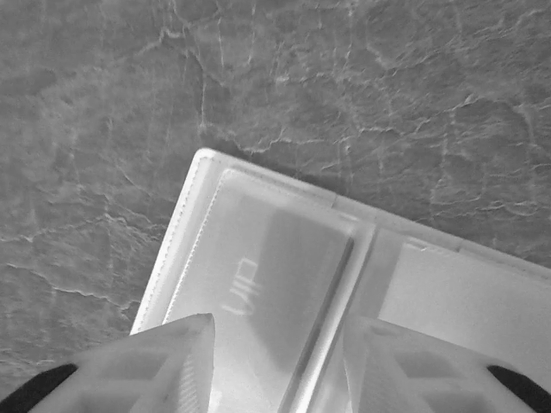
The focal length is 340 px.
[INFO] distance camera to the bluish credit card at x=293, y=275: 121 millimeters.
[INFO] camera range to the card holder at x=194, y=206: 135 millimeters.
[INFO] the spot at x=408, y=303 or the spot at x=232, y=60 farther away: The spot at x=232, y=60.
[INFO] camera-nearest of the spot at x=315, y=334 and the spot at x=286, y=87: The spot at x=315, y=334.
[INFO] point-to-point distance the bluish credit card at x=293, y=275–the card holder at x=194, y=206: 48 millimeters.
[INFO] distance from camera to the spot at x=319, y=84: 132 millimeters.
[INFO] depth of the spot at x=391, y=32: 126 millimeters.
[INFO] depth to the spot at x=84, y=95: 170 millimeters.
